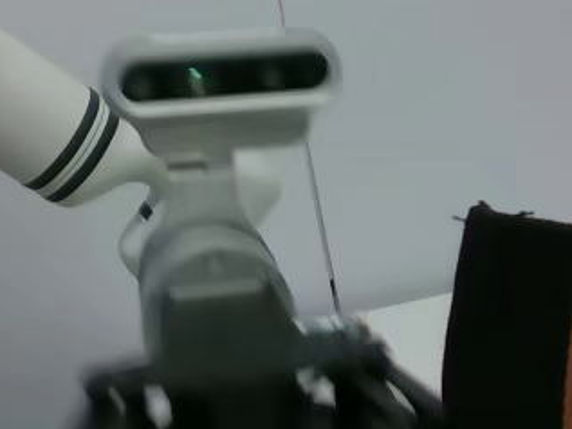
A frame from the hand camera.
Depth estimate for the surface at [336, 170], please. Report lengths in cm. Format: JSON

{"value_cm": 86.2}

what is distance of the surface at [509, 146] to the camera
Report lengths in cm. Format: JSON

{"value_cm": 87.4}

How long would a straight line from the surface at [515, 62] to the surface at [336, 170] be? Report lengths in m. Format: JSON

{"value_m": 0.165}

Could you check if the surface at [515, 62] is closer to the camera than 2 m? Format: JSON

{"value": true}

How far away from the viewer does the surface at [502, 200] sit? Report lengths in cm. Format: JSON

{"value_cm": 88.3}

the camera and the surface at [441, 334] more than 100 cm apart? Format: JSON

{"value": false}

